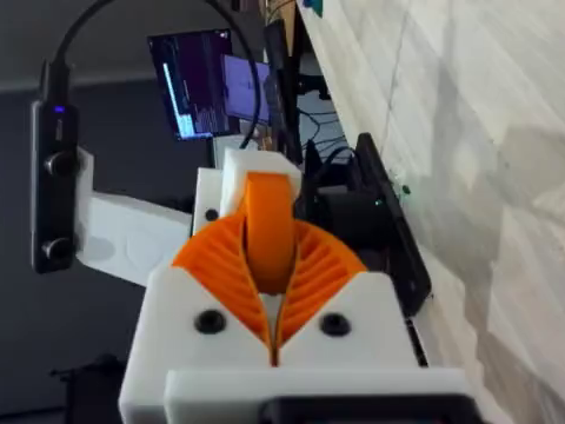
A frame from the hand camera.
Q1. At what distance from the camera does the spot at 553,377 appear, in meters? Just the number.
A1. 0.246

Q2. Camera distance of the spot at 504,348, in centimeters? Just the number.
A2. 28.8

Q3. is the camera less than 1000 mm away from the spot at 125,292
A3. No.

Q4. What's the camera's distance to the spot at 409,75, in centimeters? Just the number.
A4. 37.7

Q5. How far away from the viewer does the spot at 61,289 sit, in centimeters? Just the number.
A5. 236.0

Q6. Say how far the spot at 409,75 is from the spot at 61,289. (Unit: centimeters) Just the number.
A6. 245.9

